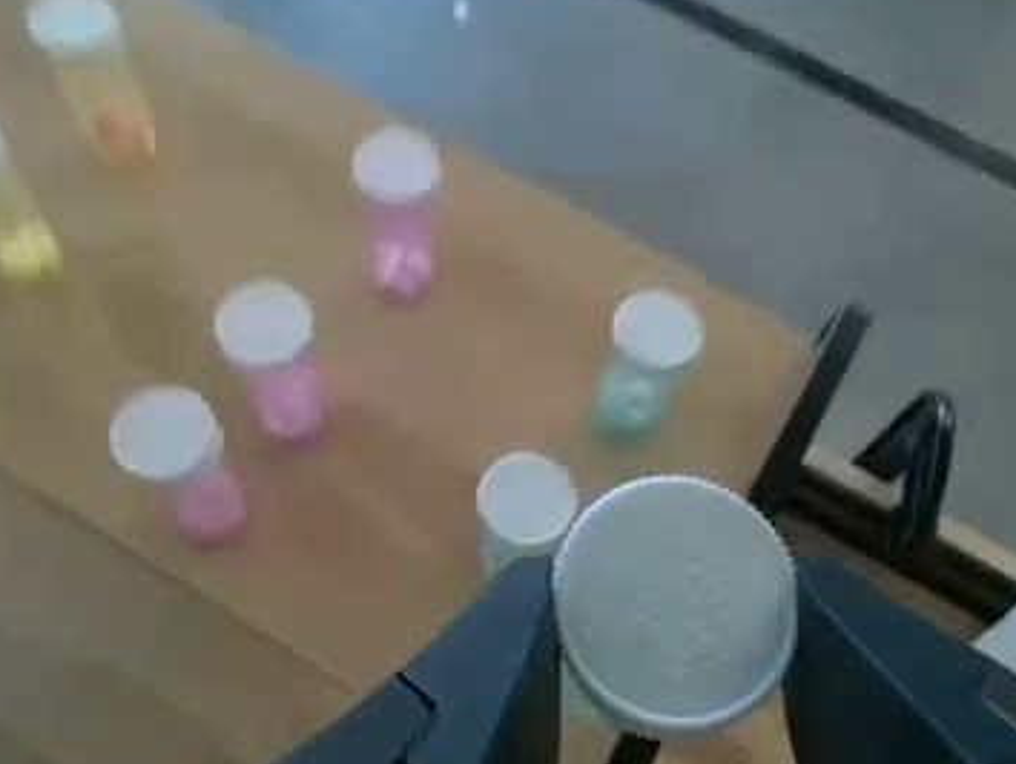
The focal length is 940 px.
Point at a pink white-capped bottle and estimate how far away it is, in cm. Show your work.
Position in the image: (265, 314)
Edge pixels: (237, 369), (313, 356)
Size in the image = √((313 − 237)² + (369 − 356)²) = 77 px
Actual size ≈ 2.1 cm
Distance = focal length × actual size ÷ size in the image = 940 × 2.1 ÷ 77 = 25.6 cm
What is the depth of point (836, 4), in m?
1.946
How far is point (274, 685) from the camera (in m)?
0.420
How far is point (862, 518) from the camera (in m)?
0.486
